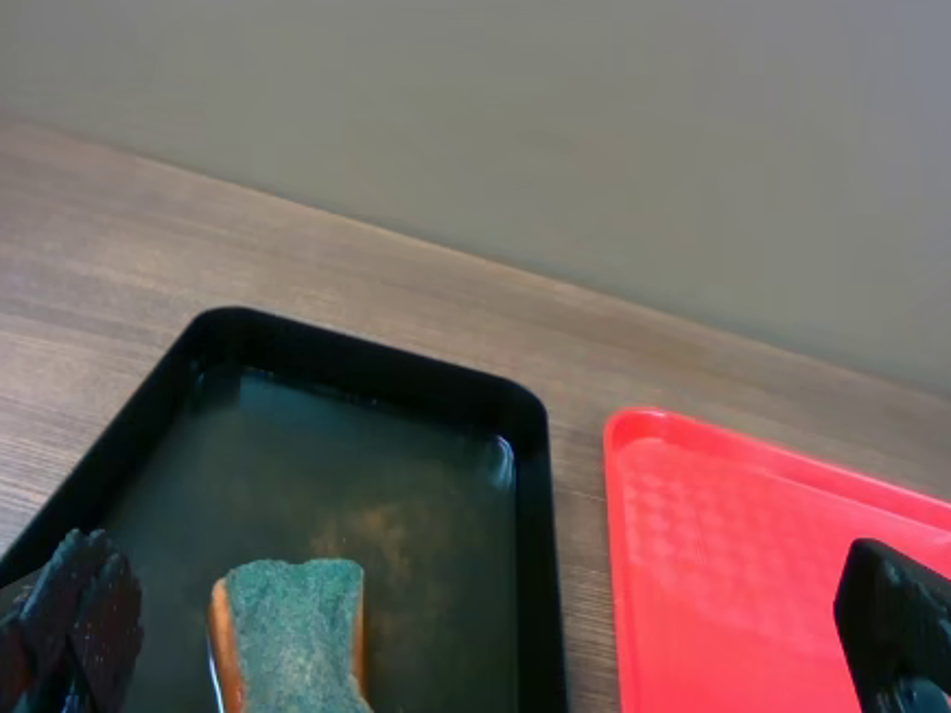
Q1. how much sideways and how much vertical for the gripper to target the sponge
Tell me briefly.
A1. Move the gripper 65mm to the left and 124mm down.

